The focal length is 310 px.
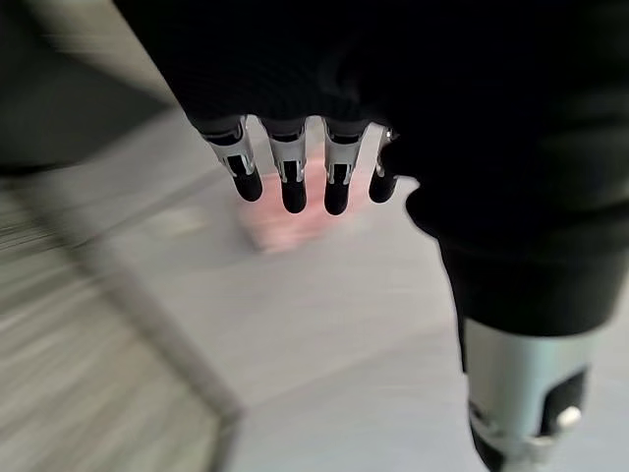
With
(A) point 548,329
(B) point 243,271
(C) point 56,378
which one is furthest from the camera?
(B) point 243,271

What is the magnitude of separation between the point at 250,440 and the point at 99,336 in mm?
549

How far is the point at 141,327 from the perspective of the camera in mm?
1032

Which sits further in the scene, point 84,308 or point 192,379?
point 192,379

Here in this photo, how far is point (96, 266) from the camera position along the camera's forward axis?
94.6 cm

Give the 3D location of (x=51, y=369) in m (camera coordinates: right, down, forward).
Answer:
(-0.638, 0.269, 0.726)

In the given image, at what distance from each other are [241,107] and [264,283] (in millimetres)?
941

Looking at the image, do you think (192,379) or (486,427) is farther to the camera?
(192,379)

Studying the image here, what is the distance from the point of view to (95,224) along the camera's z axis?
2.955 feet

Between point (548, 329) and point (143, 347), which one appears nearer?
point (548, 329)

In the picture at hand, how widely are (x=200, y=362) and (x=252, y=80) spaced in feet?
3.902

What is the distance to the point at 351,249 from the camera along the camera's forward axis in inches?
38.24

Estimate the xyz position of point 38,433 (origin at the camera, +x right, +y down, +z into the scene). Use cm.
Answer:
(-60.0, 37.8, 64.5)

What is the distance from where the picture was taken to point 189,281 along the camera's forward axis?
98.3 centimetres

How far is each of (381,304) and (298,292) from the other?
11.35 inches

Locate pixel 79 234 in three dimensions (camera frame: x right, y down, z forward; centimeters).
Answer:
(-71.3, -6.1, 90.7)

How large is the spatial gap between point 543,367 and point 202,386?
49.59 inches

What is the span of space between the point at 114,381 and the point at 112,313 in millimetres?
207

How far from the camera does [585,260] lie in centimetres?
6.2

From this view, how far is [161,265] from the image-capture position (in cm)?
95.7

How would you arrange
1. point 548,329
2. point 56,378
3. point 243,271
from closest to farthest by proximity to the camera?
point 548,329 → point 56,378 → point 243,271

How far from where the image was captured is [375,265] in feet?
3.265

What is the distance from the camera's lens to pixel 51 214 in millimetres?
882
